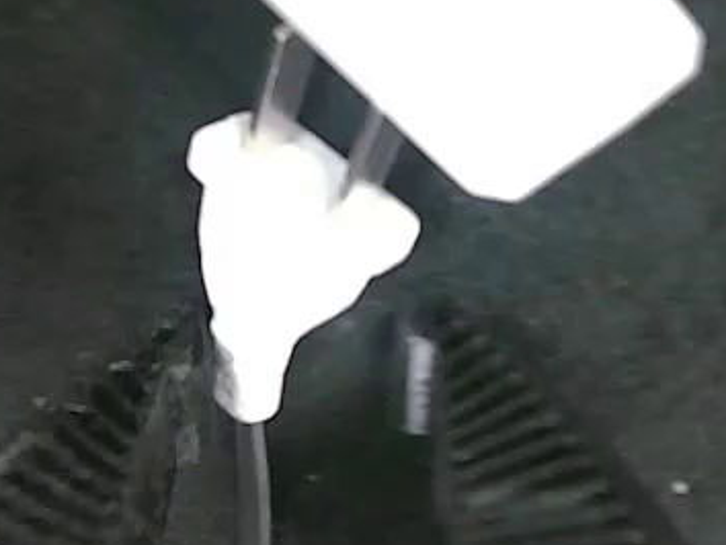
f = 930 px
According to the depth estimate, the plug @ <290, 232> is 9.9 centimeters from the camera.
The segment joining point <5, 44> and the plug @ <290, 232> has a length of 3.7 centimeters.
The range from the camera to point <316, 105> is 9.9 centimeters.
